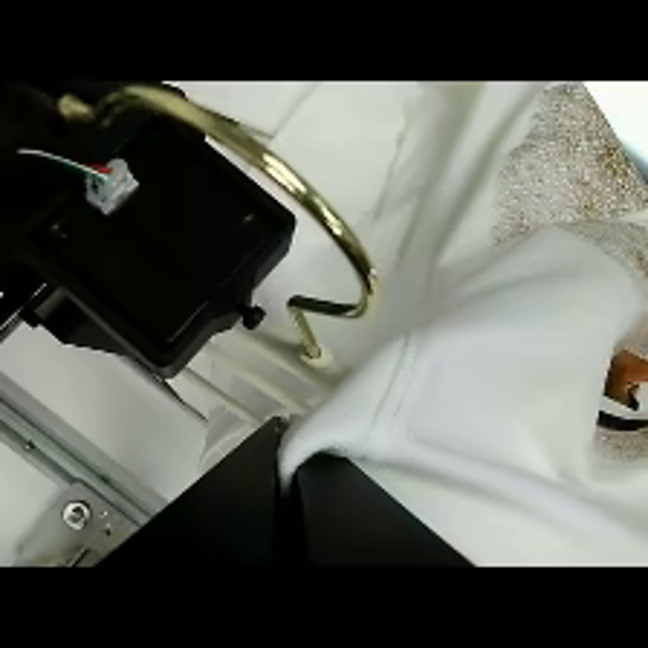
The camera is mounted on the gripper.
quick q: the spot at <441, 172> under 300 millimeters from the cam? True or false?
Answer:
false
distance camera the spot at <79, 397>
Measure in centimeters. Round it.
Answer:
49 centimeters
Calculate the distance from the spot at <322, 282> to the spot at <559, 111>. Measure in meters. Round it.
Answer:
0.18 meters
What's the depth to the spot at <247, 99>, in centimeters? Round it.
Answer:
43 centimeters
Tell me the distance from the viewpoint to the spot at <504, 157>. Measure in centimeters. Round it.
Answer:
41 centimeters
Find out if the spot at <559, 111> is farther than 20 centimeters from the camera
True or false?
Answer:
true
